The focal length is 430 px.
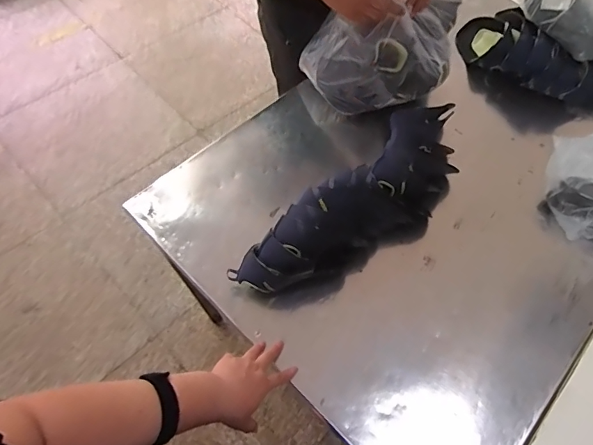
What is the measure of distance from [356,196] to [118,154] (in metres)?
1.40

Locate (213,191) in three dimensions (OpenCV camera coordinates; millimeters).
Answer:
(-160, -63, 882)

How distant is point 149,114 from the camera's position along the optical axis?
1.91 meters

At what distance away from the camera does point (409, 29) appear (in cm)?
77.1

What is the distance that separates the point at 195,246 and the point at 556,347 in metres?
0.67

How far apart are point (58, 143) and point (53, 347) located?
0.81 meters

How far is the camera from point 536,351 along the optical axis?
0.70 meters

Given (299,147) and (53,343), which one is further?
(53,343)

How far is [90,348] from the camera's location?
1.49 metres

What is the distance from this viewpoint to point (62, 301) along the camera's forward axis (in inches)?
62.59

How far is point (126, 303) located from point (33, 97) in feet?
3.44

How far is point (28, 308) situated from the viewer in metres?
1.59

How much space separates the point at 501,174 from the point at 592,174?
0.653 feet

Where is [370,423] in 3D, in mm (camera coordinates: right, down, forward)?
(117, 310, 661)

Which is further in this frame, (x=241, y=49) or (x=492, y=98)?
(x=241, y=49)

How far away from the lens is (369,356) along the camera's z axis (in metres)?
0.72

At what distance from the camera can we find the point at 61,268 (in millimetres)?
1635

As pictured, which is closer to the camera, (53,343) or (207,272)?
(207,272)

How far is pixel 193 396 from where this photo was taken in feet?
1.72

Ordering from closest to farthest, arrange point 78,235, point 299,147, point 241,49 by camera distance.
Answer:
point 299,147
point 78,235
point 241,49

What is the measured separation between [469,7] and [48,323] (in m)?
1.69

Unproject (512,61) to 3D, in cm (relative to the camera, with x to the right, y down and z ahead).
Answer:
(52.4, -39.1, 96.8)

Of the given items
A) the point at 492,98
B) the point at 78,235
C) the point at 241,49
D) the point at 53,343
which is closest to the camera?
the point at 492,98
